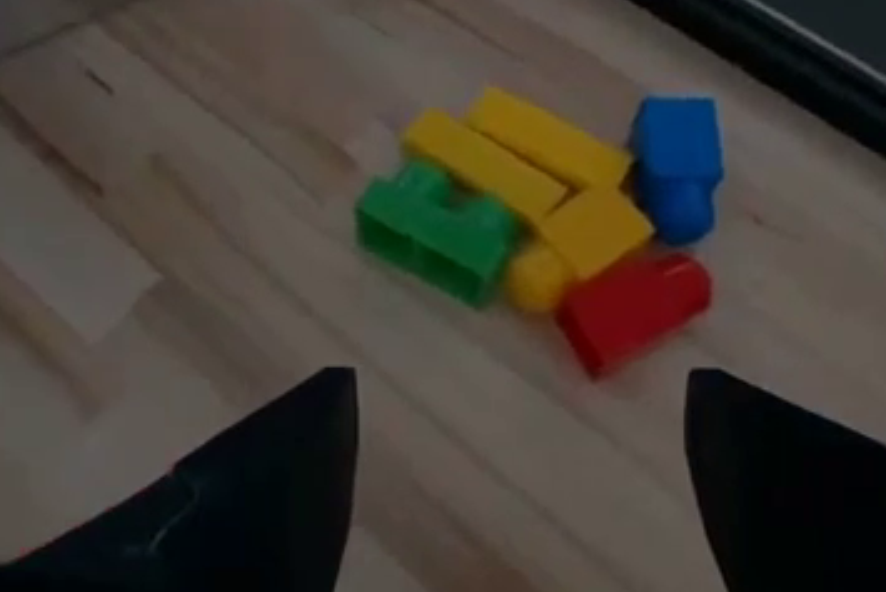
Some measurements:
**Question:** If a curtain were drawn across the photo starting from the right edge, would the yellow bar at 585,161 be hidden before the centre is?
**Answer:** yes

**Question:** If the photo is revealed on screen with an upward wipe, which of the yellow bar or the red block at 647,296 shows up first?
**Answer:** the red block

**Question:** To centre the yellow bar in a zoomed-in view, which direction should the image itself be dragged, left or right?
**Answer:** left

